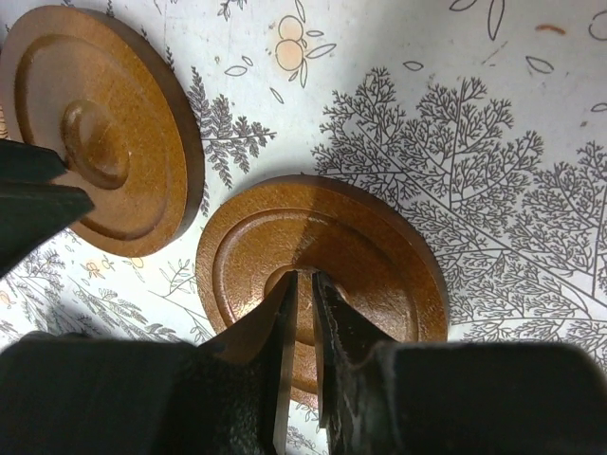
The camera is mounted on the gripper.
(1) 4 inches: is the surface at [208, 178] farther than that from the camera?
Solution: yes
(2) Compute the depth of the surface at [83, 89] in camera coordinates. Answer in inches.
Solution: 6.1 inches
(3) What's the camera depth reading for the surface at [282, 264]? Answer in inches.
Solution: 5.9 inches
